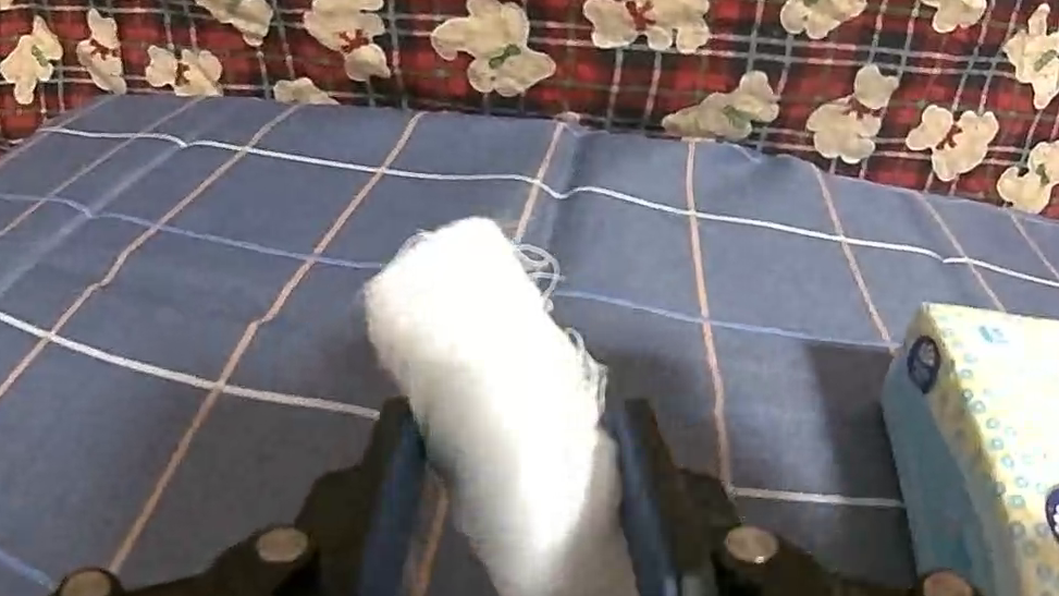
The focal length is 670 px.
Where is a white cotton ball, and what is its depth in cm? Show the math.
Pixel: (503, 392)
Opposite edges: (438, 472), (599, 394)
Apparent size = sqrt((599 - 438)^2 + (472 - 394)^2) = 179 px
Physical size ≈ 3.1 cm
Distance = focal length * physical size / apparent size = 670 * 3.1 / 179 = 11.6 cm
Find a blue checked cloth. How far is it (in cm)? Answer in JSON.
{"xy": [115, 353], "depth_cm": 22.3}
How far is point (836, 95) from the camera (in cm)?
39.9
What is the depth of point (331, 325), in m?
0.252
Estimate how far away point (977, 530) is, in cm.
13.7
